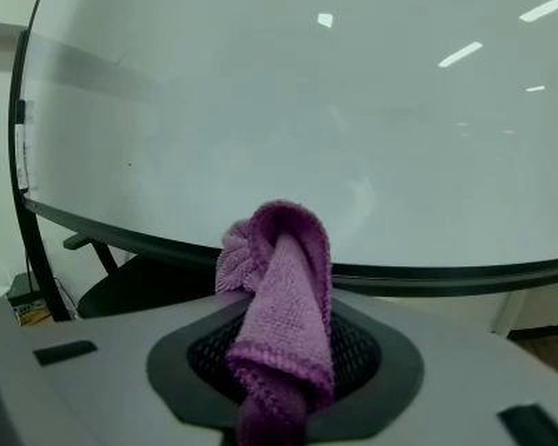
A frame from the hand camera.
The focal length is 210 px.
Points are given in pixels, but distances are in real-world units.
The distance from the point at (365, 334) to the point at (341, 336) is 1.0 cm.
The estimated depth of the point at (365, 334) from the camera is 6.6 cm.
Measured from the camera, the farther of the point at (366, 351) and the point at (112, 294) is the point at (112, 294).
